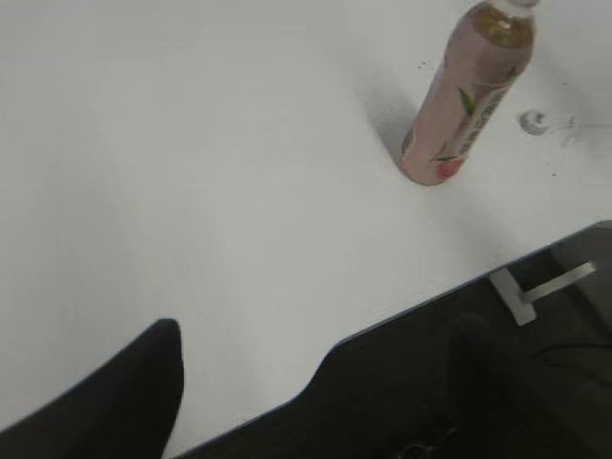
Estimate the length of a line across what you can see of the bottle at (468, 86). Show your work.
True size ≈ 5.5 cm
Endpoints: (438, 71), (499, 102)
Size in pixels = sqrt((499 - 438)^2 + (102 - 71)^2) = 68 px
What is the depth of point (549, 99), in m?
0.55
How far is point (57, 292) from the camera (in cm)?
37.8
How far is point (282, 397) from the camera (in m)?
0.35
